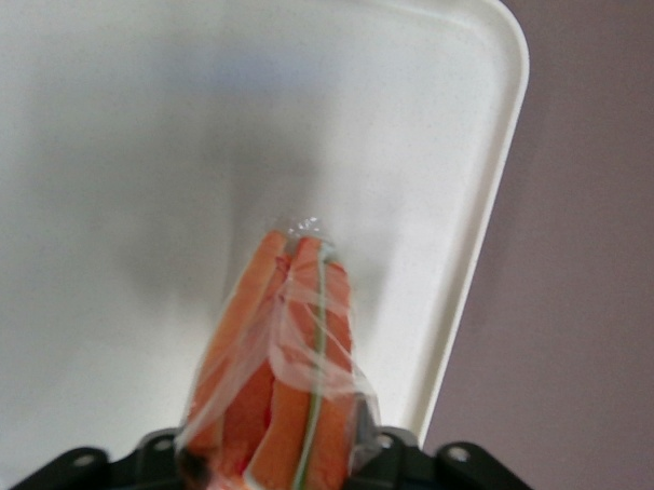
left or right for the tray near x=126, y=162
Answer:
Relative to my fingers, the tray near x=126, y=162 is on my left.
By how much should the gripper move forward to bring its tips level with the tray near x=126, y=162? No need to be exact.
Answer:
For the fingertips to be even with the tray near x=126, y=162, the arm must advance 5 cm.
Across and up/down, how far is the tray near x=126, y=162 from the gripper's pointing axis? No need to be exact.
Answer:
The sideways and vertical offset from the gripper's axis to the tray near x=126, y=162 is 8 cm left and 9 cm up.
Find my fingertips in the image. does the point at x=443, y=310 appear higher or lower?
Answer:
The point at x=443, y=310 is higher in the image.
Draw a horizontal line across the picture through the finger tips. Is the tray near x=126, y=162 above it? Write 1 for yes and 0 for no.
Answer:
1.
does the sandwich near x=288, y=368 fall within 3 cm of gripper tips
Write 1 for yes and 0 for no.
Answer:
0
